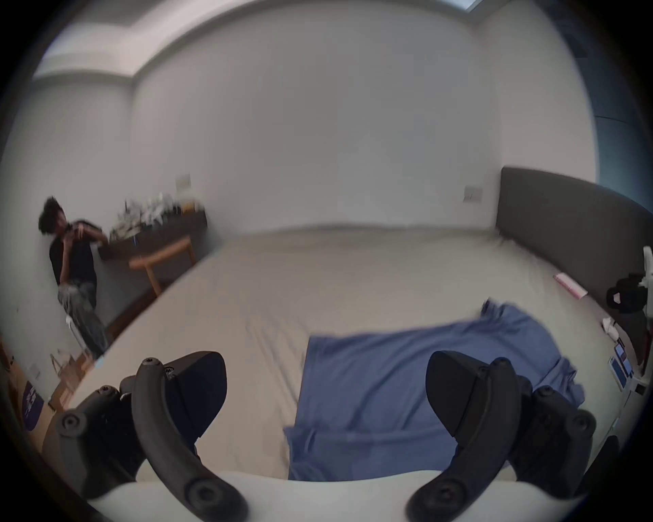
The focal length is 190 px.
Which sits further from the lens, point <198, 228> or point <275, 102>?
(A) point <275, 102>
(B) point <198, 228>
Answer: B
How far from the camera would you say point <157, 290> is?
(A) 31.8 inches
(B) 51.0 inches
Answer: A
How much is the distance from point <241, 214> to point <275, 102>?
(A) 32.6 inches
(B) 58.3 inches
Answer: A
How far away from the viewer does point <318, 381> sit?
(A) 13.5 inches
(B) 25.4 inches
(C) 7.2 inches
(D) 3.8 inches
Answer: A
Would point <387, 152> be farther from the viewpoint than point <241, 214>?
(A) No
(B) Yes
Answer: A
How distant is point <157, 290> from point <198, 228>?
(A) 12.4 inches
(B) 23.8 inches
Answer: B
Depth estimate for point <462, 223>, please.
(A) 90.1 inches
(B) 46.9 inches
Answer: B
